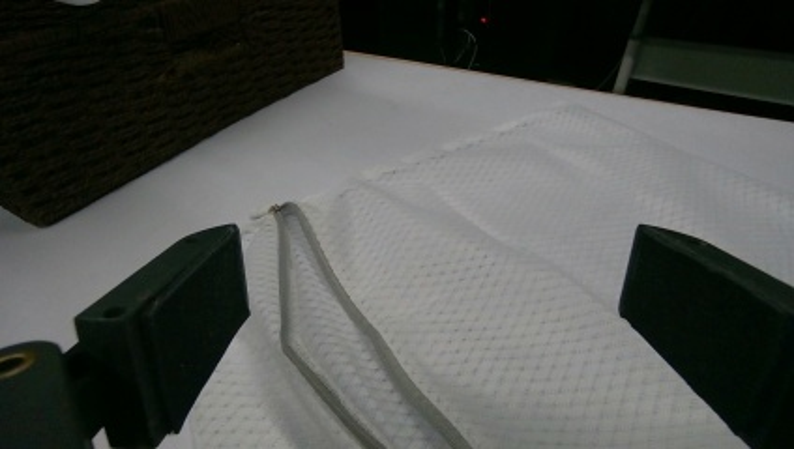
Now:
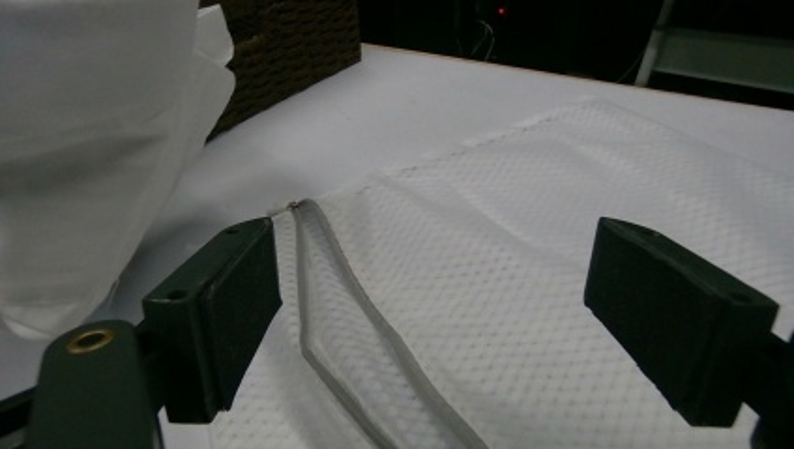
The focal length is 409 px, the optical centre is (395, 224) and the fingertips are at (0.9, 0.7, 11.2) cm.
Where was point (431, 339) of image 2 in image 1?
[410, 335]
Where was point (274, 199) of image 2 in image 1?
[257, 202]
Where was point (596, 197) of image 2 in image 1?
[569, 198]
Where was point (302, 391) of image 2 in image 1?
[283, 388]
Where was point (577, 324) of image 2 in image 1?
[550, 319]
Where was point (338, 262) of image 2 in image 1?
[319, 263]
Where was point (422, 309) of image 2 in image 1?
[401, 307]
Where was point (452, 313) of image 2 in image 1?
[430, 310]
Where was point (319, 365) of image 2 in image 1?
[299, 360]
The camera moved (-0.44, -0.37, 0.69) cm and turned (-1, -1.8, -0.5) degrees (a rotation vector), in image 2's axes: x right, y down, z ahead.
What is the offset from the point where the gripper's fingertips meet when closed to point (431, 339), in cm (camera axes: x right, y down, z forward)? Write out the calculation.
Match in image 1: (410, 335)
Lens distortion: small
With the camera's turn undone = (410, 335) rotated by (1, 1.8, 0.5) degrees = (422, 328)
Shift in y = 328 - 339 = -11 px
Pixels from centre = 328 - 224 = 104 px
Depth = (focal length × move down - pixels from centre × move ahead) / shift = (409 × (-0.37) - 104 × 0.69) / (-11) = (-151.33 - 71.76) / (-11) = -223.09 / (-11) = 20.3 cm
Right of the camera = (x - centre x) × depth / focal length = (431 - 395) × 20.3 / 409 = 1.8 cm
Down from the camera = (y - centre y) × depth / focal length = (339 - 224) × 20.3 / 409 = 5.7 cm
Offset = (right, down, depth) - fingertips = (1.8, 5.7, 20.3) - (0.9, 0.7, 11.2) = (0.9, 5.0, 9.1) cm
Between the fingers? no
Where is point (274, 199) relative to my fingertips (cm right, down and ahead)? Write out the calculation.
Match in image 1: (257, 202)
Lens distortion: small
With the camera's turn undone = (257, 202) rotated by (1, 1.8, 0.5) degrees = (271, 194)
Shift in y = 194 - 199 = -5 px, too small to triangulate
Depth ≈ 30.7 cm
Right of the camera = (x - centre x) × depth / focal length = (274 - 395) × 30.7 / 409 = -9.1 cm
Down from the camera = (y - centre y) × depth / focal length = (199 - 224) × 30.7 / 409 = -1.9 cm
Offset = (right, down, depth) - fingertips = (-9.1, -1.9, 30.7) - (0.9, 0.7, 11.2) = (-10.0, -2.6, 19.5) cm
Between the fingers? no
